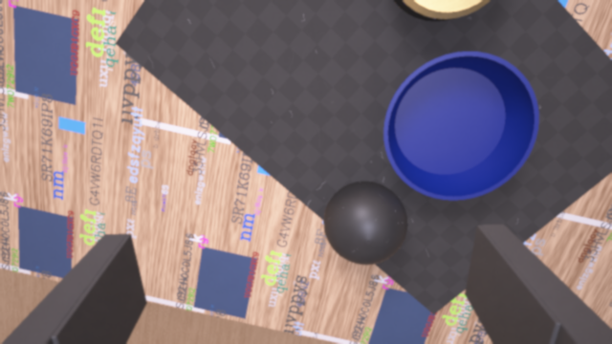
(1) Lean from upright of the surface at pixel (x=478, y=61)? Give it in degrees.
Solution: 18
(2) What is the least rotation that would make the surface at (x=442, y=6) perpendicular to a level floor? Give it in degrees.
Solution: 90
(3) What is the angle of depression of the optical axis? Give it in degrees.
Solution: 72
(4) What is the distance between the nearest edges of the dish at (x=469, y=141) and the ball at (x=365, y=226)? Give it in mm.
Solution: 12
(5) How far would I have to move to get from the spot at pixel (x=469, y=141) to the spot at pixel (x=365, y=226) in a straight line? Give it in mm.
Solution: 118
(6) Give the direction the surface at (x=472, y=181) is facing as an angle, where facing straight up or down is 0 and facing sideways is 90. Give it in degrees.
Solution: 69
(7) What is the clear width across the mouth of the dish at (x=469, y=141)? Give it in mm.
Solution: 107
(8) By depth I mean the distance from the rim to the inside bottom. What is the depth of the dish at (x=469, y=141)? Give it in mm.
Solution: 27
